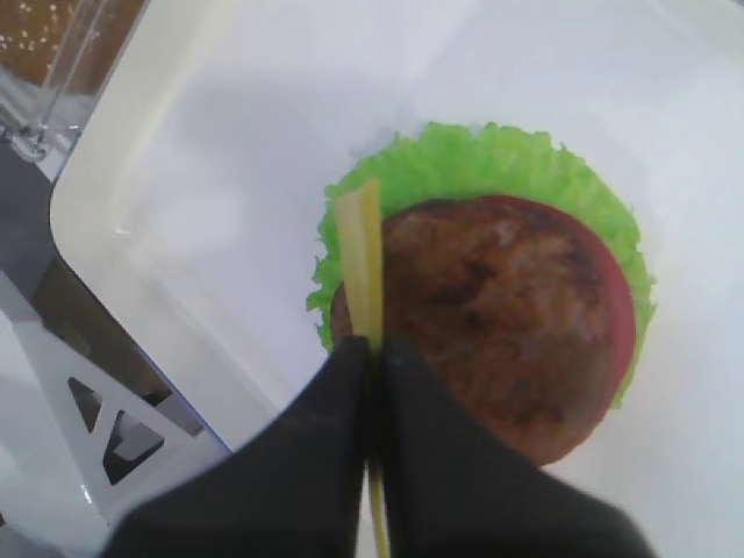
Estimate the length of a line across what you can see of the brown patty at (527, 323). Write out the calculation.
True size ~ 8.2 cm
Opposite edges: (404, 211), (610, 398)
Apparent size = sqrt((610 - 404)**2 + (398 - 211)**2) = 278 px
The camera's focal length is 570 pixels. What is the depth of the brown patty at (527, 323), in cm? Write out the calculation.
Depth = focal length * true size / apparent size = 570 * 8.2 / 278 = 16.8 cm
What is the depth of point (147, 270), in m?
0.280
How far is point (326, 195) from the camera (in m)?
0.219
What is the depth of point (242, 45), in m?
0.249
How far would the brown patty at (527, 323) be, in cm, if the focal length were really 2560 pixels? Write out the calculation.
Depth = focal length * true size / apparent size = 2560 * 8.2 / 278 = 75.5 cm
